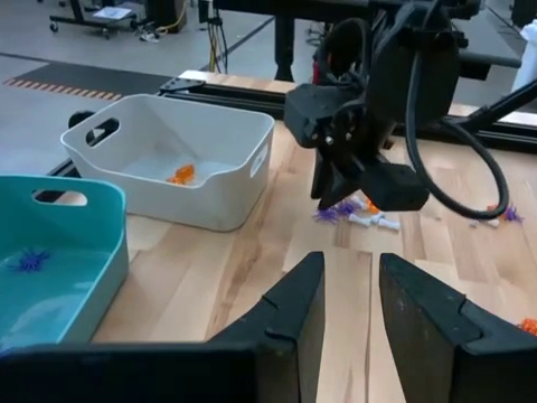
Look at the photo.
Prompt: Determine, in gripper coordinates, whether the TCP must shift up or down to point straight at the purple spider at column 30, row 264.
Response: down

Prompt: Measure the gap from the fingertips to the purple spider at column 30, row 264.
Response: approx. 14 inches

